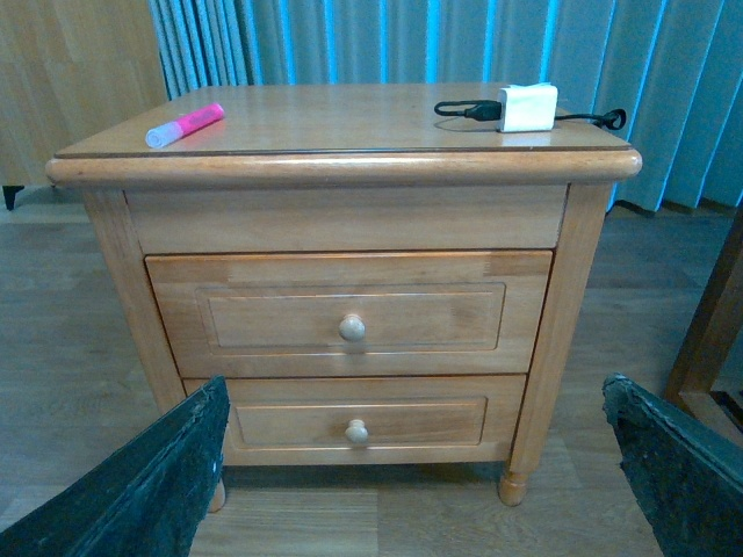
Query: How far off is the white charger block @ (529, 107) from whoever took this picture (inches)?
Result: 16.0
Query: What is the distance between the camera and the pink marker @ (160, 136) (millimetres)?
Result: 372
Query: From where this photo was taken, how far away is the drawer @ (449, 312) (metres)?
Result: 0.448
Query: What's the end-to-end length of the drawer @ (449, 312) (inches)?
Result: 14.4
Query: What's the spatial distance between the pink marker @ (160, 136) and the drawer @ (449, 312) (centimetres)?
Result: 29.7
